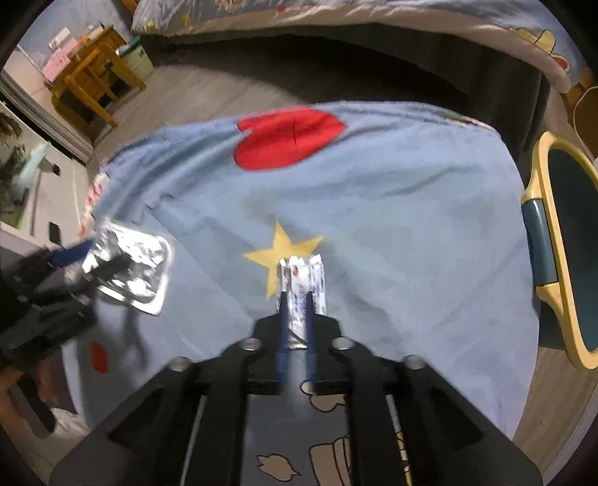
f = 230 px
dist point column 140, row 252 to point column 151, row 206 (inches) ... 1.8
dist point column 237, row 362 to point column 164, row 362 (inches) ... 5.1
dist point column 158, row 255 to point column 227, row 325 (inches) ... 3.6
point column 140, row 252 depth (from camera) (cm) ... 17.3
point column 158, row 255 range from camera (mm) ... 175
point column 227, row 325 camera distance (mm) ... 147
